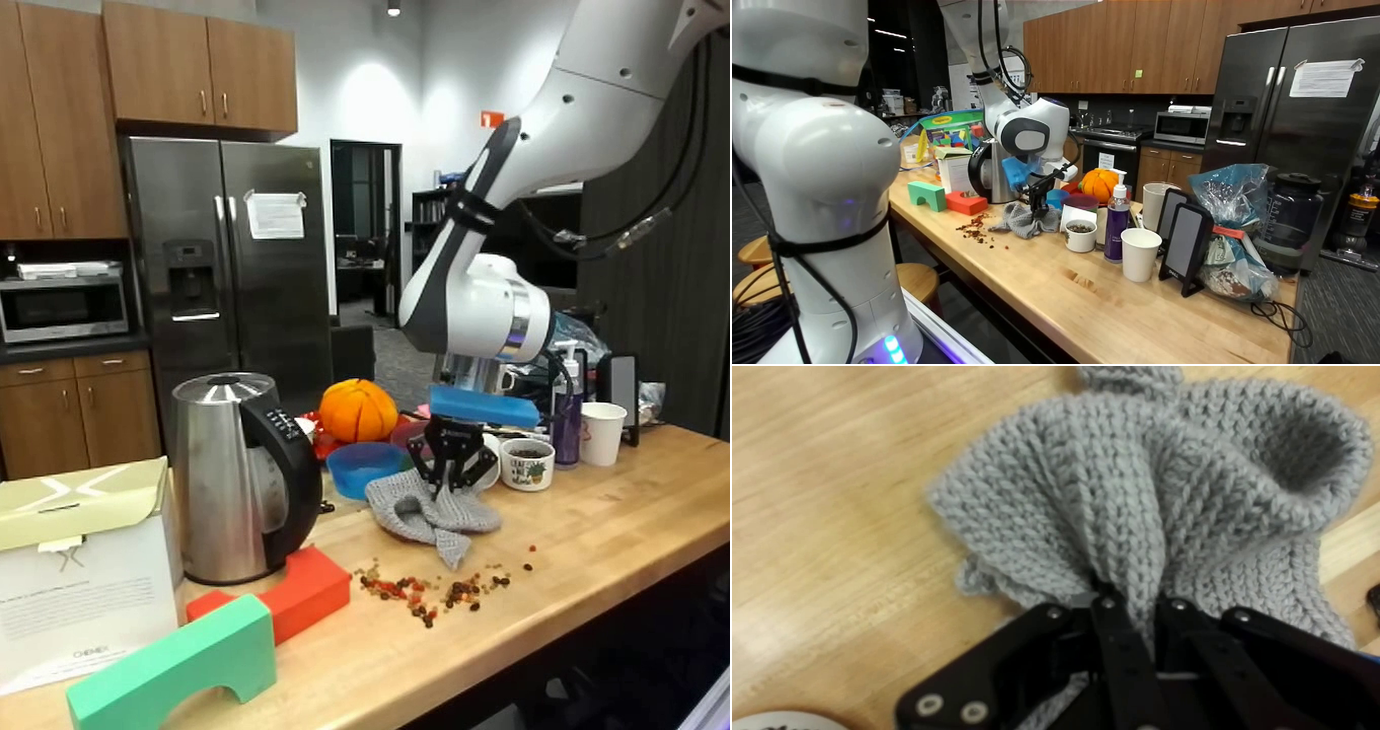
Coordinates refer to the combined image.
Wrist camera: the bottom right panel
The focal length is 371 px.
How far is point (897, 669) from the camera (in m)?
0.16
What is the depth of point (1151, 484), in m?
0.13
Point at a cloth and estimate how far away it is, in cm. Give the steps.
Pixel: (1107, 477)
Opposite edges: (930, 487), (1329, 523)
Span in the image = √((1329 − 930)² + (523 − 487)²) = 401 px
Physical span ≈ 14.7 cm
Distance = focal length × physical span ÷ span in the image = 371 × 14.7 ÷ 401 = 13.6 cm
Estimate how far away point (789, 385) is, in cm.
13.1
